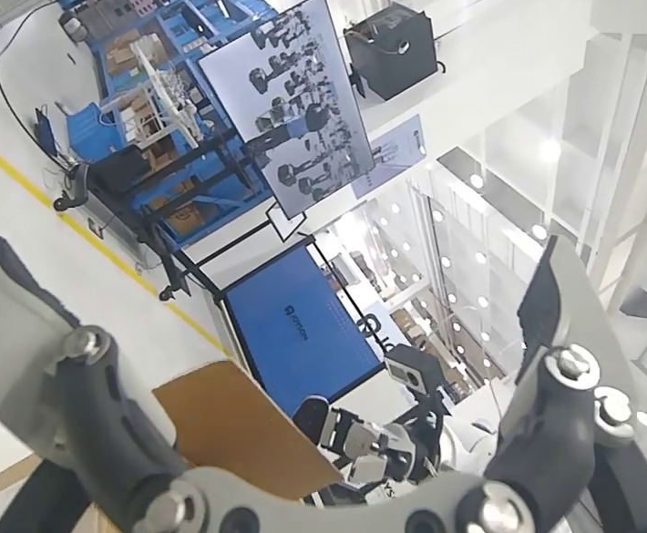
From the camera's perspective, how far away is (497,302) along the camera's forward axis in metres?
9.102

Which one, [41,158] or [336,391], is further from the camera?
[336,391]

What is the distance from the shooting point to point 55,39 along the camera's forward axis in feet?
13.279

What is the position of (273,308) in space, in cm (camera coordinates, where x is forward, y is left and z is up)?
(410.9, 45.8, -38.3)

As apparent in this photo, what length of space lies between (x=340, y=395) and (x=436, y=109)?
2712mm

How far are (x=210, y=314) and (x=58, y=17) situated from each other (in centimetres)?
390.0

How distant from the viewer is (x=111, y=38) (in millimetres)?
5321

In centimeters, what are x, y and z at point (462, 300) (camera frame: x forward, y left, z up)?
(925.0, -293.3, -71.2)

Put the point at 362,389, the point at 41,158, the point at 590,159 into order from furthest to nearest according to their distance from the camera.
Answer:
the point at 590,159 > the point at 362,389 > the point at 41,158

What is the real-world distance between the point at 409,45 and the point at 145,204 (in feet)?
8.502

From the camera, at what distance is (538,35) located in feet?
13.329

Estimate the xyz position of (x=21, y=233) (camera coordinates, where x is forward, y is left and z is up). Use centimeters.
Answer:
(187.1, 130.4, 13.9)

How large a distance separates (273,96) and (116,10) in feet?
13.877

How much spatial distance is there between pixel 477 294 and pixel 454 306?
54.2 cm

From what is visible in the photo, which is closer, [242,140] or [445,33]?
[242,140]

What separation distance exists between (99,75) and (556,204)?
9.018m

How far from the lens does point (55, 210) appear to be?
89.03 inches

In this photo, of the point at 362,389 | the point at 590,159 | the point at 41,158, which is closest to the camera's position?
the point at 41,158

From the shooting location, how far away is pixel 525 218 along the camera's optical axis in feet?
31.294

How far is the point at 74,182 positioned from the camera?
7.808 ft

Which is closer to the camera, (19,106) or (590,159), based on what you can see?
(19,106)

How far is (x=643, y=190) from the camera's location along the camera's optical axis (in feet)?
23.693

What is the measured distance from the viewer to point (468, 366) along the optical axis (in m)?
9.087
